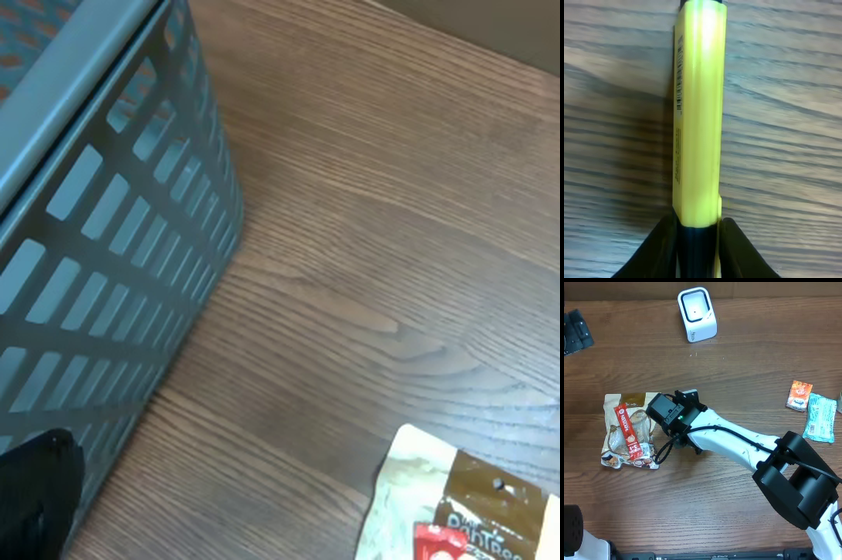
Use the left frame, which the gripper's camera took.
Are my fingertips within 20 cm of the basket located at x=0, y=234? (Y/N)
Y

